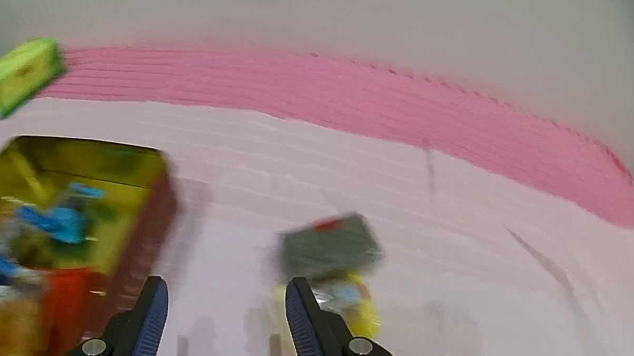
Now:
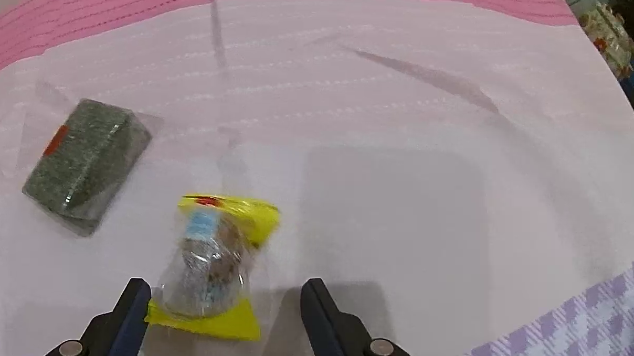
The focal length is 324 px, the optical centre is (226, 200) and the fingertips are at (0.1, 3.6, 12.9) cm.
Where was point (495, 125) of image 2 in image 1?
[567, 301]
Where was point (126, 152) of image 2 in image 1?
[365, 265]
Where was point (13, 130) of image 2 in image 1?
[258, 176]
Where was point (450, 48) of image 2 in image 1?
[557, 239]
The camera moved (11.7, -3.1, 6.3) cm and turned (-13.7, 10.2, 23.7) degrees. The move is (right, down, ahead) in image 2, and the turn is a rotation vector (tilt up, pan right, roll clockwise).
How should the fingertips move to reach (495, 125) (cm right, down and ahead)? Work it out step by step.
Same point in image 1: (567, 301)
Lens distortion: too large to triangulate
Estimated depth ≈ 15.4 cm
Right of the camera ≈ 17.7 cm
Down from the camera ≈ -4.9 cm
Offset = (right, down, depth) - fingertips = (17.7, -4.9, 15.4) - (0.1, 3.6, 12.9) = (17.6, -8.5, 2.5) cm
Between the fingers? no
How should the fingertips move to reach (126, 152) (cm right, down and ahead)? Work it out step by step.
Same point in image 1: (365, 265)
Lens distortion: too large to triangulate
Estimated depth ≈ 16.0 cm
Right of the camera ≈ -5.1 cm
Down from the camera ≈ -2.5 cm
Offset = (right, down, depth) - fingertips = (-5.1, -2.5, 16.0) - (0.1, 3.6, 12.9) = (-5.2, -6.1, 3.1) cm
Between the fingers? no
